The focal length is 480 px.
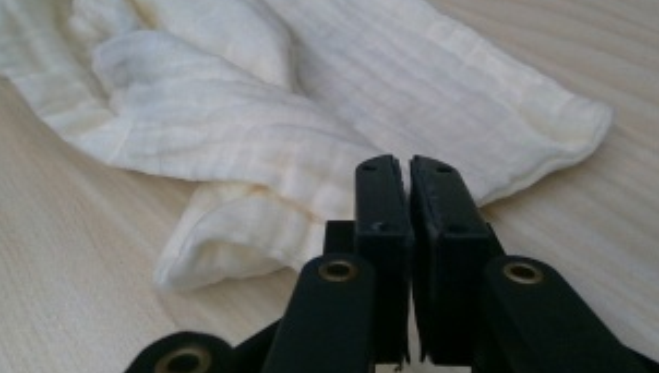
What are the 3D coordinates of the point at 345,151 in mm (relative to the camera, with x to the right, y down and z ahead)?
(4, -9, 120)

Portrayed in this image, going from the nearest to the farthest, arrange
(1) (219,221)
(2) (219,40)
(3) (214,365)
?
1. (3) (214,365)
2. (1) (219,221)
3. (2) (219,40)

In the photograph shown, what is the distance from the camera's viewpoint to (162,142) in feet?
0.47

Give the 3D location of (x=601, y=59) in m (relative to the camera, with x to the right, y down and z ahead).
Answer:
(0.100, -0.046, 0.166)

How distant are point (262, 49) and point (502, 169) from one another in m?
0.09

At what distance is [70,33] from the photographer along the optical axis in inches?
6.98

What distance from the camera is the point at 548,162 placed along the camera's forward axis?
14.1 cm

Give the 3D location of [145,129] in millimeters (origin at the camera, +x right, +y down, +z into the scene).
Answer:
(-57, -18, 148)

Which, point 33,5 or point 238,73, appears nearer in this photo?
point 238,73

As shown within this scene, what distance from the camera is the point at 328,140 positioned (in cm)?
11.9

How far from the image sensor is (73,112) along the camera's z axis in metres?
0.17

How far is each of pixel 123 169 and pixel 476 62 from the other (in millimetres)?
135

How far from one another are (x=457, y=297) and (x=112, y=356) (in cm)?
11.0

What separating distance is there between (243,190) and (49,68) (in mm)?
96

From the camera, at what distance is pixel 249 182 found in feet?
0.39

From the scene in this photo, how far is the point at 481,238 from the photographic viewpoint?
0.235 feet

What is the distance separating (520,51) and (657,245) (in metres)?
0.08

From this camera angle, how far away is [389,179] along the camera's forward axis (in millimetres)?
93

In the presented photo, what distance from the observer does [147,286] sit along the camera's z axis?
14.9cm

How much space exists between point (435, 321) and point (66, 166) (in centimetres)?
15.5

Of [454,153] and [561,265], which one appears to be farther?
[454,153]

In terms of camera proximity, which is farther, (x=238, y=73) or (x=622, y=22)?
(x=622, y=22)

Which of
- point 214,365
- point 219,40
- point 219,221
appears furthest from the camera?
point 219,40
